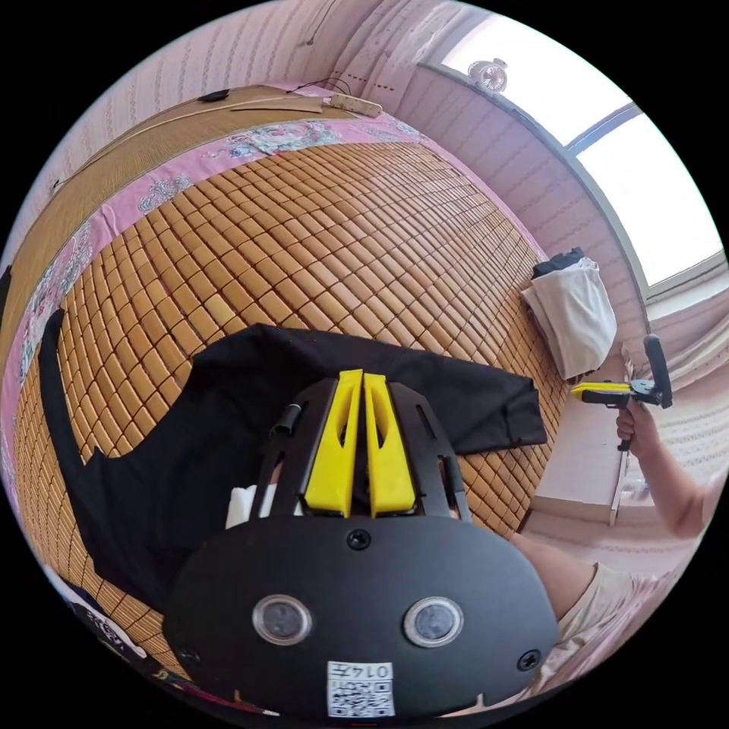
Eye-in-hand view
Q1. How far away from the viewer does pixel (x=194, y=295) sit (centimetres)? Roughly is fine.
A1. 21

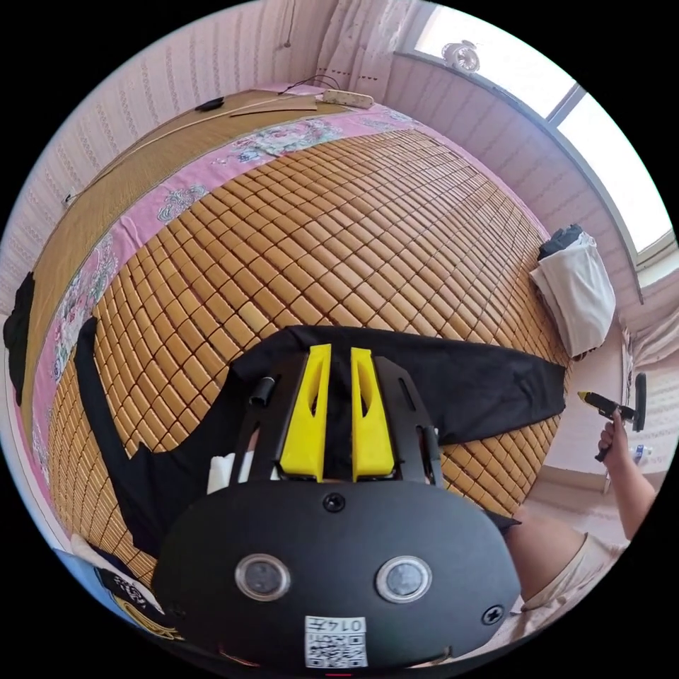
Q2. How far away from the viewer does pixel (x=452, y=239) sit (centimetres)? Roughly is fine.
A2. 34

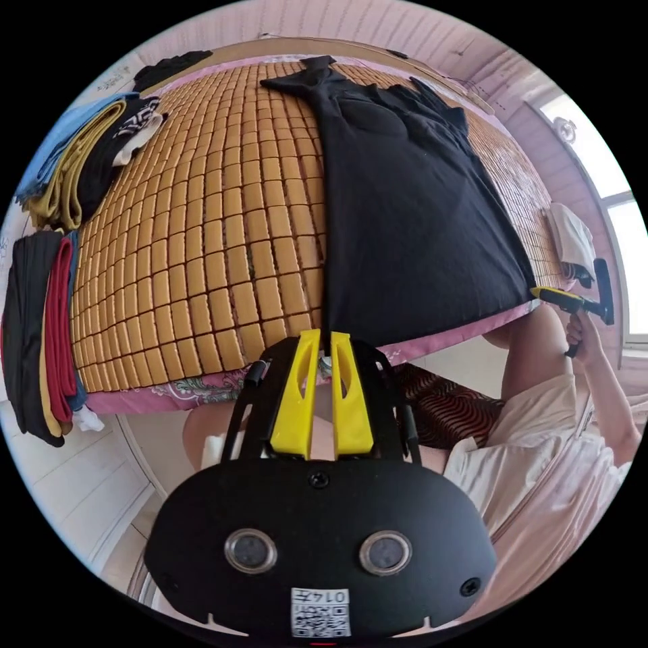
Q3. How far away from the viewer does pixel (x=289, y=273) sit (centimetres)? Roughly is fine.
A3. 20

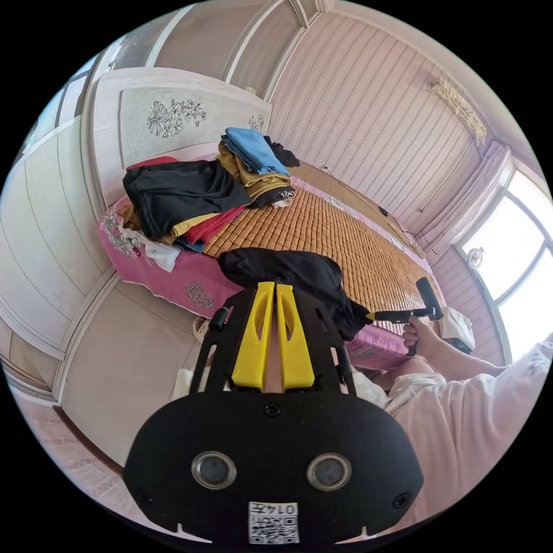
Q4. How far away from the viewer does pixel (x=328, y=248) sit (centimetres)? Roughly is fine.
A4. 73

